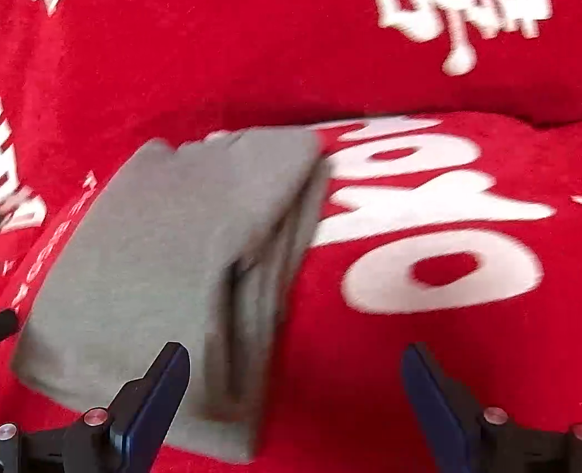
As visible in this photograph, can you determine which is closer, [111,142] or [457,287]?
[457,287]

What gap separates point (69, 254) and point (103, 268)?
5.1cm

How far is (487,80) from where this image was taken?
27.9 centimetres

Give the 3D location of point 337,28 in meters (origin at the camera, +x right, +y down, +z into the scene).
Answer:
(0.044, -0.198, 0.278)

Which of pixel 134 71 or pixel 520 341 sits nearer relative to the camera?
pixel 520 341

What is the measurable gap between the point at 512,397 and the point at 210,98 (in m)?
0.373

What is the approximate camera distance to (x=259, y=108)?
0.355m

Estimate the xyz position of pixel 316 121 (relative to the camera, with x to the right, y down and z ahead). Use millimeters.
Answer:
(29, -133, 377)

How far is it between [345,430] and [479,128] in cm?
30.4

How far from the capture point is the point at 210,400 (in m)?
0.160

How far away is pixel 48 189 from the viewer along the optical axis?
0.528 m

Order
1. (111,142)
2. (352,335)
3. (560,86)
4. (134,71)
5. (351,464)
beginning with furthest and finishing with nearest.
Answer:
(111,142) → (134,71) → (560,86) → (352,335) → (351,464)

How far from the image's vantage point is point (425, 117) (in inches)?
13.15

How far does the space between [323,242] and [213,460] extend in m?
0.157

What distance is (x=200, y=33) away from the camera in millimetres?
303

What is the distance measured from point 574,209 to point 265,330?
258 millimetres

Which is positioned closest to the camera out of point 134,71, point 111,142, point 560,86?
point 560,86

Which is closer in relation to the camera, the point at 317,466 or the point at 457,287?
the point at 317,466

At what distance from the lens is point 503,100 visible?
11.51 inches

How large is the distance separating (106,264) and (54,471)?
7.45 inches

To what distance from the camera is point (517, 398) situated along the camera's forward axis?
0.415 feet

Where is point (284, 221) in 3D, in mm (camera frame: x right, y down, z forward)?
(-5, -11, 243)

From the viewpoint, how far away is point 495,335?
153mm
